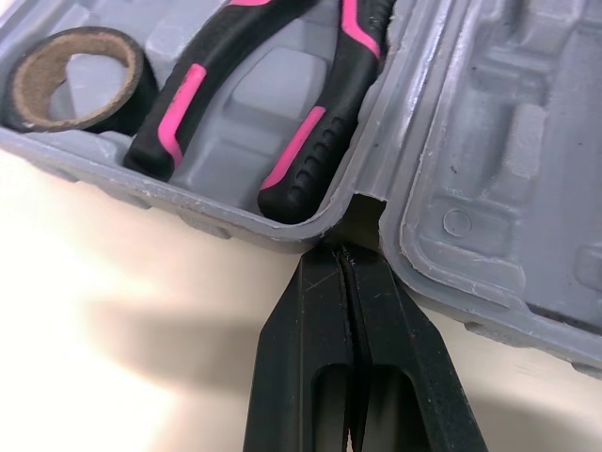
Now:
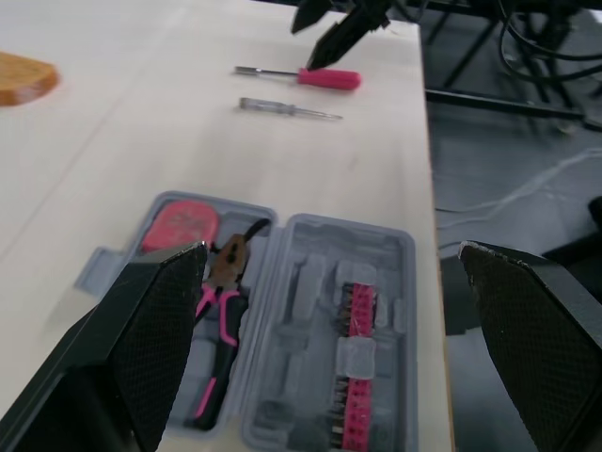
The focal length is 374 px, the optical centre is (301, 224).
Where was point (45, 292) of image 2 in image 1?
out of view
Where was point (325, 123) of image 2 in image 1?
out of view
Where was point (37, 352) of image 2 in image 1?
out of view
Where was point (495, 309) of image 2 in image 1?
on the gripper
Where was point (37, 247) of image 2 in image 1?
out of view
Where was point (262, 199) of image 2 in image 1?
out of view
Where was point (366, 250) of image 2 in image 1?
out of view
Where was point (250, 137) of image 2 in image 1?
out of view
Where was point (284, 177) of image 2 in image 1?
out of view
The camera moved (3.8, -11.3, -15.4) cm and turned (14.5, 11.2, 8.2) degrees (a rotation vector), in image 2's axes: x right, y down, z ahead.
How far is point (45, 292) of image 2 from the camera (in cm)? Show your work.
Match in image 1: out of view, so can't triangulate
Estimated depth ≈ 31.0 cm
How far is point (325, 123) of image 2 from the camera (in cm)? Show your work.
Match in image 1: out of view, so can't triangulate
Estimated depth ≈ 47.6 cm
